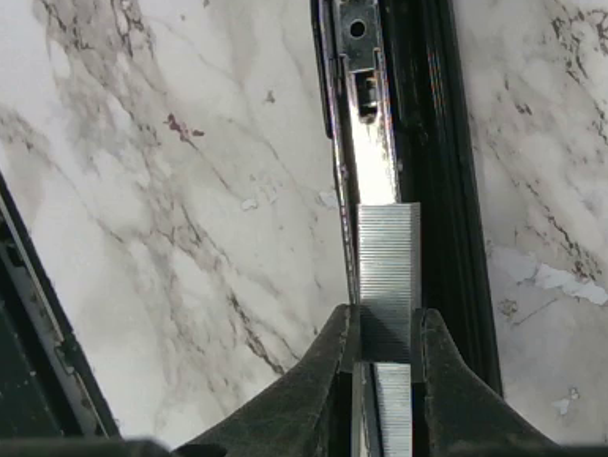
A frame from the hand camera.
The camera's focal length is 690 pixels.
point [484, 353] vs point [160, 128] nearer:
point [484, 353]
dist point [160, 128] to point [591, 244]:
13.9cm
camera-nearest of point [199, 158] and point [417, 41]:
point [417, 41]
